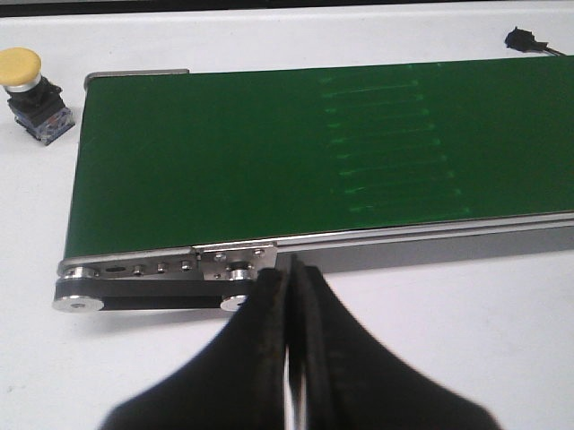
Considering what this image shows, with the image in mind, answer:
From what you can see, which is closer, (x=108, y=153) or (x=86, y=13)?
(x=108, y=153)

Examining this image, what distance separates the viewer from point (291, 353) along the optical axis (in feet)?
0.37

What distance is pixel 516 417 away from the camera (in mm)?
297

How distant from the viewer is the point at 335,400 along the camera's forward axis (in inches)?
2.53

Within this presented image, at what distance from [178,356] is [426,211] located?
0.20m

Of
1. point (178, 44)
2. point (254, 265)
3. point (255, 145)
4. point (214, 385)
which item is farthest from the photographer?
point (178, 44)

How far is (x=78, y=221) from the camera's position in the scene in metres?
0.28

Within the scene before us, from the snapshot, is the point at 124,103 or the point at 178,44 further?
the point at 178,44

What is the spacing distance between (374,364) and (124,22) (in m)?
0.49

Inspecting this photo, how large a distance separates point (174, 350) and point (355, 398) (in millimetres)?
272

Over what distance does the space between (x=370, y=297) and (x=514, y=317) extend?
0.11 m

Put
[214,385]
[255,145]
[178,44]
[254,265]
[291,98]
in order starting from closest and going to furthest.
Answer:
[214,385]
[254,265]
[255,145]
[291,98]
[178,44]

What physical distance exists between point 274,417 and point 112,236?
23.3 cm

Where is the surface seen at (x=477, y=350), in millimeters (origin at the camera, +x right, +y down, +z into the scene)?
(136, 112, 318)

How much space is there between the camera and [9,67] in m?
0.33

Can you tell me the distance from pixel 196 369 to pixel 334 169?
0.25m

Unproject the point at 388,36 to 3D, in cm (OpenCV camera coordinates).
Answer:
(11.2, -17.6, 49.1)

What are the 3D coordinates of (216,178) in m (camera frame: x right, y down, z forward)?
(-0.049, -0.011, 0.301)

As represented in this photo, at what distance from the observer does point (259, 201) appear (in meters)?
0.29

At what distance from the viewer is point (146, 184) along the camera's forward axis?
11.58 inches

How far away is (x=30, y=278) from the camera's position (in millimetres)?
326

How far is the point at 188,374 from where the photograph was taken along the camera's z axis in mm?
69

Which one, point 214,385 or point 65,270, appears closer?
point 214,385
